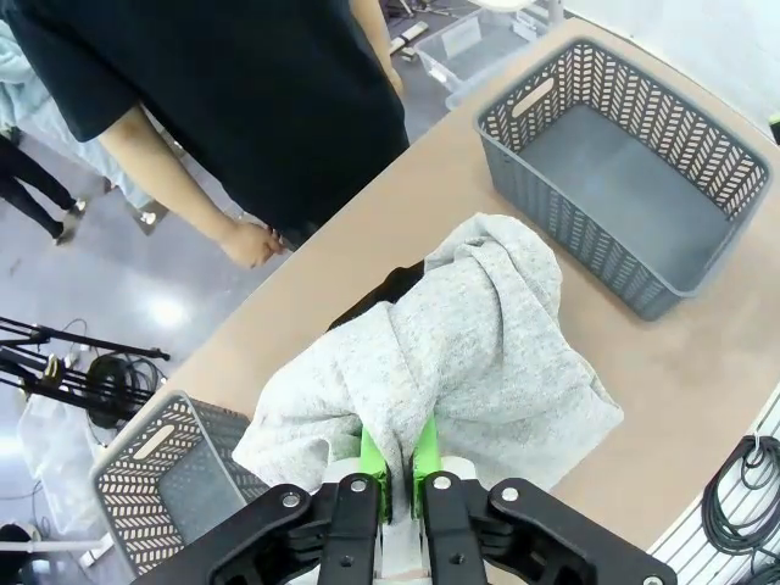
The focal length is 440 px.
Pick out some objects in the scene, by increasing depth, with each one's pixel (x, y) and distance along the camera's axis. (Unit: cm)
- black cloth: [399, 282], 45.8 cm
- gray plastic basket: [625, 173], 51.4 cm
- black cloth: [290, 105], 54.9 cm
- gray plastic basket: [176, 480], 55.0 cm
- clear plastic bin: [60, 449], 169.8 cm
- coiled black cable: [132, 380], 173.9 cm
- clear plastic bin: [475, 48], 182.4 cm

